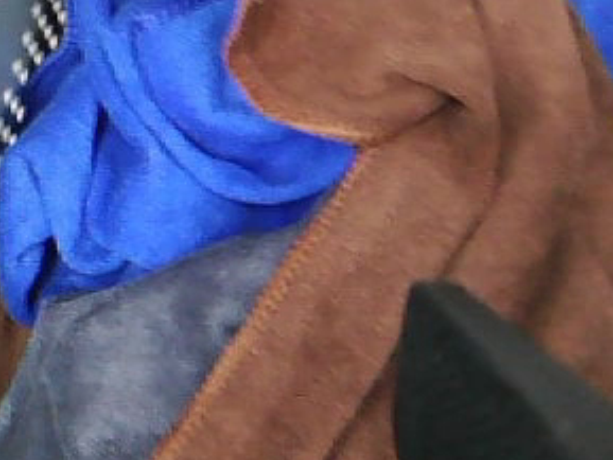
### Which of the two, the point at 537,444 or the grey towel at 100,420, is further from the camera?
grey towel at 100,420

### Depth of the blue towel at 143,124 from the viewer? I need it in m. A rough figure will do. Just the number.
0.32

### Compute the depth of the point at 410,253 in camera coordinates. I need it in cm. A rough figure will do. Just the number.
30

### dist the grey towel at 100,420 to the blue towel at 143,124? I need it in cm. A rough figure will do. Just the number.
9

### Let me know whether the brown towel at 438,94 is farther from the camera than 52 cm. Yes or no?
No.

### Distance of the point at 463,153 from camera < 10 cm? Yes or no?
No.

